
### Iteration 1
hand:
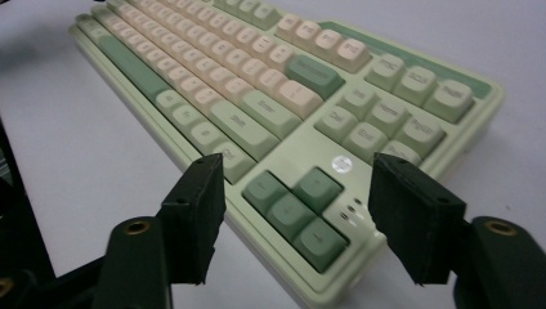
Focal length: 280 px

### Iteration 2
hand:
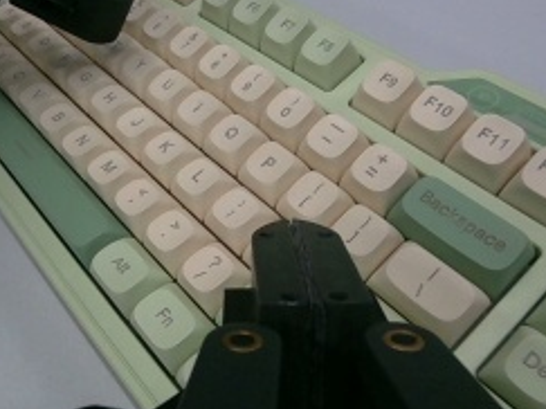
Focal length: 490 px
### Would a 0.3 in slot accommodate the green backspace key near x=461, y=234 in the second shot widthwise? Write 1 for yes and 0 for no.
0

